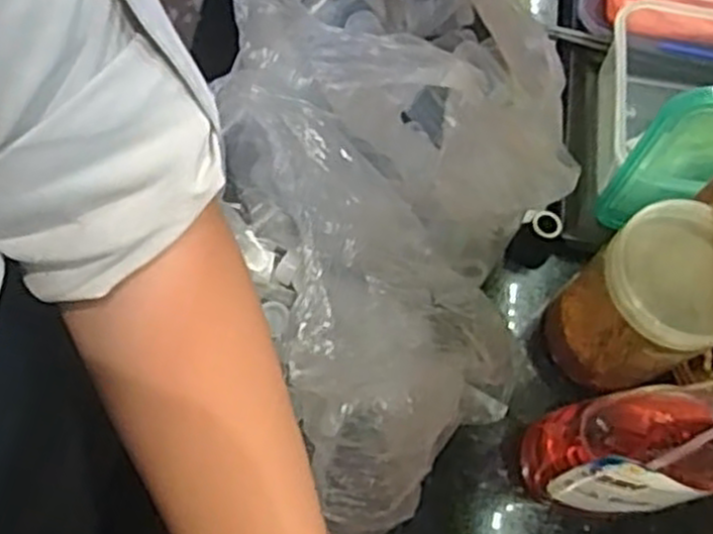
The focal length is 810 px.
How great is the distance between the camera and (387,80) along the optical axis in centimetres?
43.6

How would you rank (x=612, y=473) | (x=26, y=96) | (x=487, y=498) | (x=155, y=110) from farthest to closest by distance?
1. (x=487, y=498)
2. (x=612, y=473)
3. (x=155, y=110)
4. (x=26, y=96)

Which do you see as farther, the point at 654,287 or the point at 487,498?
the point at 487,498

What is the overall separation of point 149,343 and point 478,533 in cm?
34.5

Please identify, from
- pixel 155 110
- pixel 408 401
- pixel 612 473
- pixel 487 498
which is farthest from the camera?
pixel 487 498

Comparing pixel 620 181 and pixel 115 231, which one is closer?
pixel 115 231

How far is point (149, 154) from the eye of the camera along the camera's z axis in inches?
11.03

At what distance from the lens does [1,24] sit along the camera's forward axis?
0.234 m

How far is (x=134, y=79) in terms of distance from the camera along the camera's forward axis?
26.8 centimetres

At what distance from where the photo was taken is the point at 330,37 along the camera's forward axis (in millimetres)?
481

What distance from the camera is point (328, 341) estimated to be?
0.451 metres

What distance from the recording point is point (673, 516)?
0.576m

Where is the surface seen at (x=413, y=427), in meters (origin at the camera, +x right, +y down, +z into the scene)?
(0.029, 0.082, 0.418)

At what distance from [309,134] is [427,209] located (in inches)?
4.54

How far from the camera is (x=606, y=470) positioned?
1.527ft

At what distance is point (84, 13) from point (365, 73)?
0.753 ft

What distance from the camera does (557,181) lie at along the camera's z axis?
0.467 metres

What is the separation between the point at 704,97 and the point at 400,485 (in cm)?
30.3

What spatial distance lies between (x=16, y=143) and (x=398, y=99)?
231 millimetres

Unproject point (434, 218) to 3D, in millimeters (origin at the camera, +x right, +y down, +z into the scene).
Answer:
(55, -34, 567)

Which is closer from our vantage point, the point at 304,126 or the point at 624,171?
the point at 304,126

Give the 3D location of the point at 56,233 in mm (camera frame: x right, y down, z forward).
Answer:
(-109, -12, 290)
